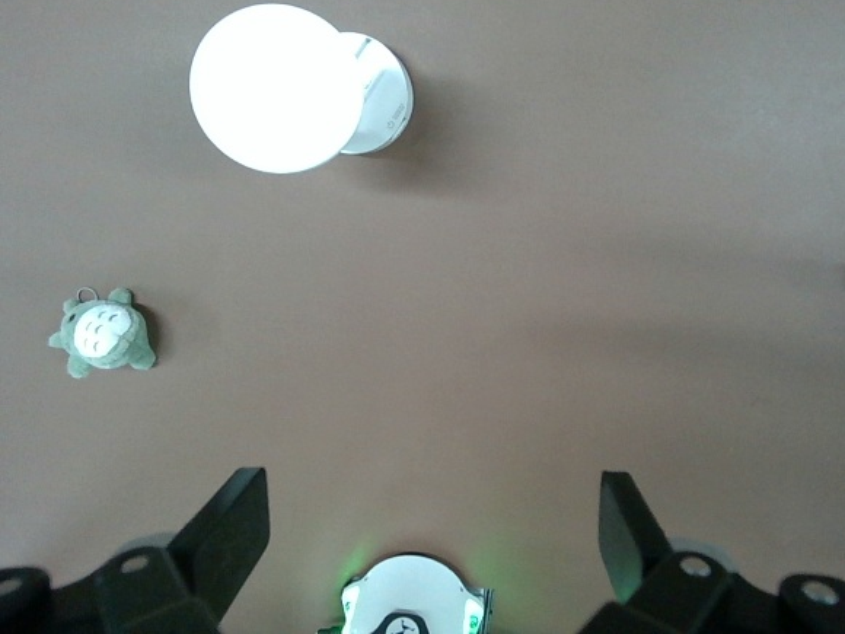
From the camera's view, which way should the lamp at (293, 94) not be slid if it is meant to get closer to the plush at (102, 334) sideways: right or left?
[1] right [2] left
1
In a depth map where nearer surfaces are rendered brighter, which of the plush or the lamp would appear brighter?
[1] the lamp [2] the plush
1
If a robot asked for the item further left, in the camera's view, chose wrongly, which did it take, the plush or the lamp?
[1] the plush [2] the lamp
2
Does `assert z(the plush) >= z(the lamp)` pass, with z the distance along the camera's optical axis?
[1] yes [2] no
1
If this photo were flipped upside down, would the plush appear above the lamp?
[1] yes [2] no
1
After applying np.flipud to the image, which would appear higher, the plush or the lamp?
[1] the lamp [2] the plush
2
